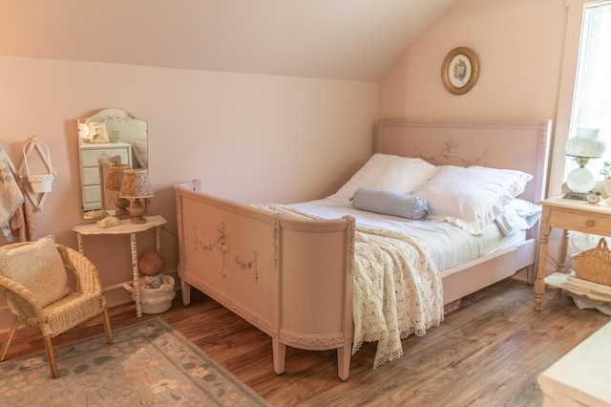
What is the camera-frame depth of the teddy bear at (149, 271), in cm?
312.5
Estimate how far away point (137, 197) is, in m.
2.895
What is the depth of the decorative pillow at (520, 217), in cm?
338.0
